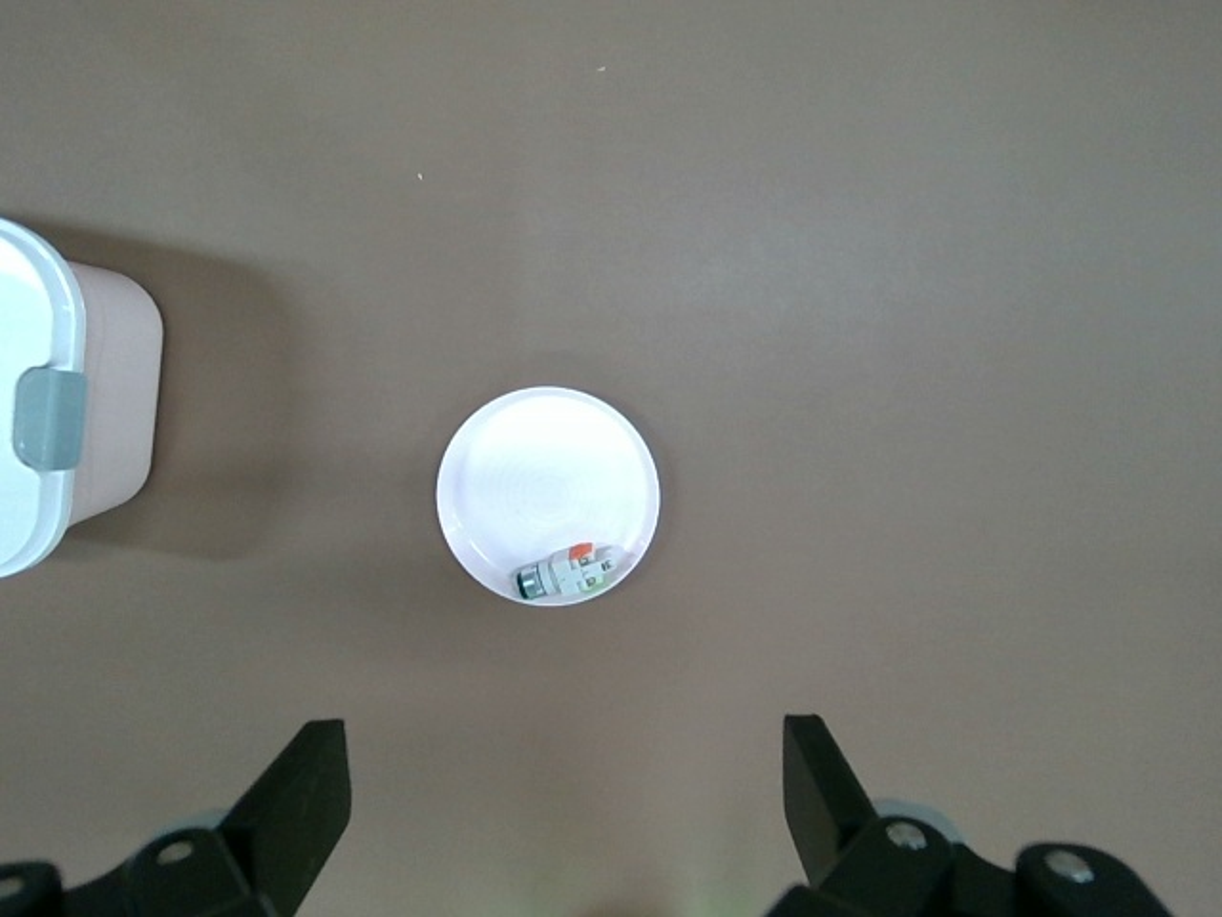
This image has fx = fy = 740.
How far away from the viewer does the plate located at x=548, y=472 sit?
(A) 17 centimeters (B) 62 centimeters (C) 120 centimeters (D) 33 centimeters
B
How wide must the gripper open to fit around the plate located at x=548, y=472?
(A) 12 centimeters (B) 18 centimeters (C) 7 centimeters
B
